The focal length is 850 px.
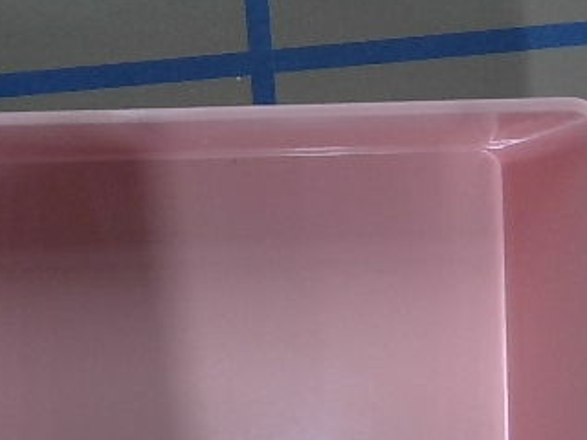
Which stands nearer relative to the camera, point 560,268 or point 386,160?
point 560,268

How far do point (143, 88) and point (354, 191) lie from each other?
99mm

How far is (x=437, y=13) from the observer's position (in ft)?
1.160

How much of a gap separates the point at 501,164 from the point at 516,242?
0.111 feet

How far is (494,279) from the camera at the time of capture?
355 mm

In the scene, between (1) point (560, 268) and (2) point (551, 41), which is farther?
(2) point (551, 41)

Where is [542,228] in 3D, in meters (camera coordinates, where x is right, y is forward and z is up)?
(0.092, 0.314, -0.003)

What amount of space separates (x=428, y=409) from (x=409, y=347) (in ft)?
0.089

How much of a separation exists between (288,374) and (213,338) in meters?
0.035

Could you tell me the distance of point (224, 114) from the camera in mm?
257

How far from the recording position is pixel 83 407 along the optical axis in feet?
1.180

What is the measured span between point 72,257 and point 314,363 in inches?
4.37

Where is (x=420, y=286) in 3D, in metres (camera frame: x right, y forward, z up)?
(0.053, 0.356, -0.028)

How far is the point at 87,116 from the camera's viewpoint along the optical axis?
0.259 metres

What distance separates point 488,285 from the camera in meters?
0.356

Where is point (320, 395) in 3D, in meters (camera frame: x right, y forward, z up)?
(0.011, 0.358, -0.073)

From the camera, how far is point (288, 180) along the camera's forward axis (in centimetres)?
35.4

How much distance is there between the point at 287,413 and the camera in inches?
14.11

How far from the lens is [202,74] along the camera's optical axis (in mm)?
356

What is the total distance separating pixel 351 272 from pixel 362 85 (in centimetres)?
7.9

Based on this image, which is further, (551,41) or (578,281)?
(551,41)
